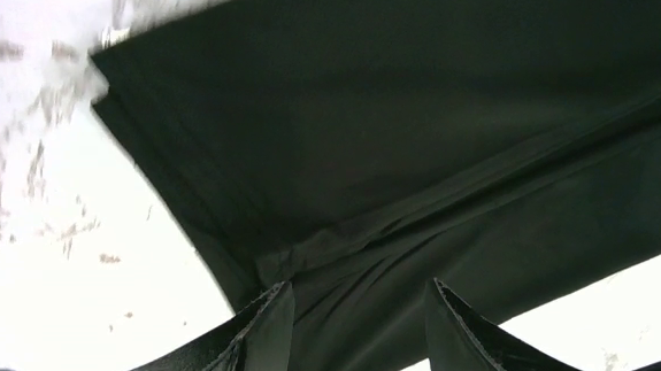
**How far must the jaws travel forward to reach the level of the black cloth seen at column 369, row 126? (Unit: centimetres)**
9.0 cm

